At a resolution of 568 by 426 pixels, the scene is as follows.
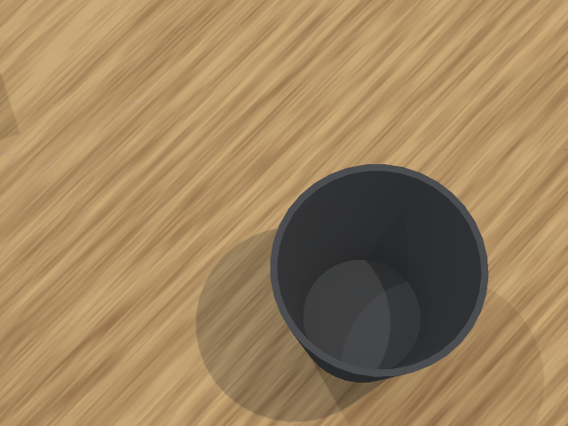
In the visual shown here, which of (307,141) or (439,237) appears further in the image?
(307,141)

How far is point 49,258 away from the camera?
64.6 centimetres

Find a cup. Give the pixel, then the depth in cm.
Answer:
(378,272), 64.3 cm

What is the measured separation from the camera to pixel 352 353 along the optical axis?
24.85 inches

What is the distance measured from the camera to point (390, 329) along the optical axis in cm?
63.5

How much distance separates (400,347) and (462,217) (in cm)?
10.8

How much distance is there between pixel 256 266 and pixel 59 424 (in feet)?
0.401

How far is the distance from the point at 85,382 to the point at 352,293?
137 mm

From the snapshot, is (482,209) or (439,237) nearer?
(439,237)

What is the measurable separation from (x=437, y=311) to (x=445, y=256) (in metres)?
0.035

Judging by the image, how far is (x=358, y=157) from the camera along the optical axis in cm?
66.3

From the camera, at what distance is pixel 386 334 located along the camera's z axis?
0.634 metres

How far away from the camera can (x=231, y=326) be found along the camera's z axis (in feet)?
2.094

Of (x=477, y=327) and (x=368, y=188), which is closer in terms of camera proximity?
(x=368, y=188)

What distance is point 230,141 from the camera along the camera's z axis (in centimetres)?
66.5

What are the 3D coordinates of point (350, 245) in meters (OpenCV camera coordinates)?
(0.032, 0.016, 0.625)

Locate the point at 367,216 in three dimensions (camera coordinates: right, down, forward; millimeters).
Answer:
(38, 1, 595)

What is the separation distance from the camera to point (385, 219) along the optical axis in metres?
0.596
